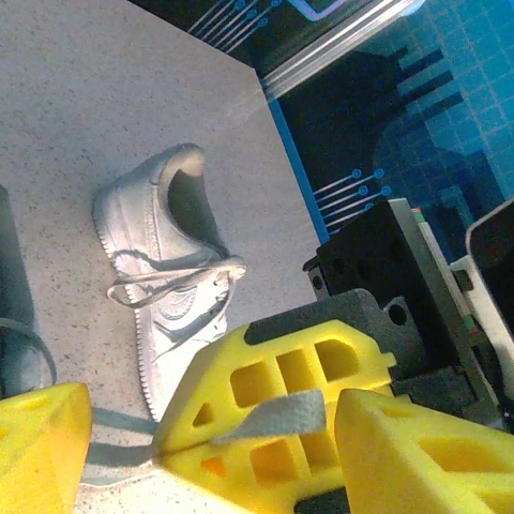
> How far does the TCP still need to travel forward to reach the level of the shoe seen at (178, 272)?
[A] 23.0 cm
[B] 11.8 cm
A
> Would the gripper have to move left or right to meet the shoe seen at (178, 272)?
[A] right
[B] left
B
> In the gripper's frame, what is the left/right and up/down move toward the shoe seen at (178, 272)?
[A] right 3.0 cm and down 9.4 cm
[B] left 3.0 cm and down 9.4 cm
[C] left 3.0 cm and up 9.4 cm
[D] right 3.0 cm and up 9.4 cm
B
